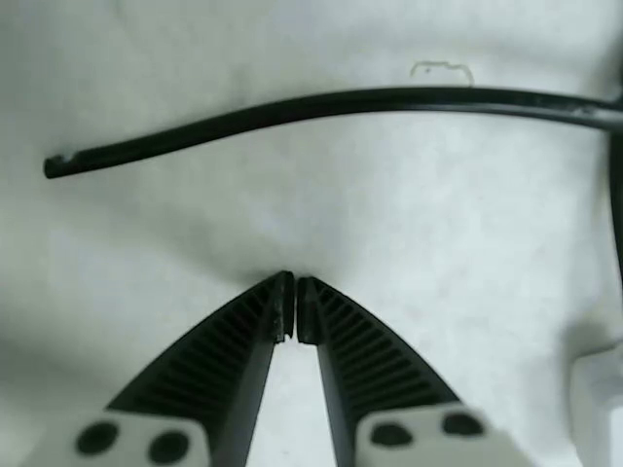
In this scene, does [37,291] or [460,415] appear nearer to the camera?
[460,415]

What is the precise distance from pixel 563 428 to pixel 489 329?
5.0cm

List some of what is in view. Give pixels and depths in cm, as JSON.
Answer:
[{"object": "black lead", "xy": [321, 102], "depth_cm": 9.6}]

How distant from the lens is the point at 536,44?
0.09m

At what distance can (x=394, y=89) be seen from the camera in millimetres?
95

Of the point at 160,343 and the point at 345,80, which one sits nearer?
the point at 345,80

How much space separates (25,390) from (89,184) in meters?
0.08

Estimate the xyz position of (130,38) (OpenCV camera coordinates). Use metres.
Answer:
(-0.037, -0.040, 0.095)

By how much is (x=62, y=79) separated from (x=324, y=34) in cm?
5.9

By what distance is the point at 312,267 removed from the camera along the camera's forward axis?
0.12 metres

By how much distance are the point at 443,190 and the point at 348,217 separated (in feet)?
0.08

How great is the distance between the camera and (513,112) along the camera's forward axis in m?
0.09

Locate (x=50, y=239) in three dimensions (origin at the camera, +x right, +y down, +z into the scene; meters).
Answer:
(-0.069, 0.003, 0.119)

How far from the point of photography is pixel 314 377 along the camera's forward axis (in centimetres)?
13.7

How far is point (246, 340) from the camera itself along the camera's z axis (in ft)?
0.32

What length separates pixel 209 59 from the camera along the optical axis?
0.10 metres

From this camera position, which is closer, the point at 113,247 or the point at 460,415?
the point at 460,415

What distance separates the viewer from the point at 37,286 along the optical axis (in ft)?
0.42
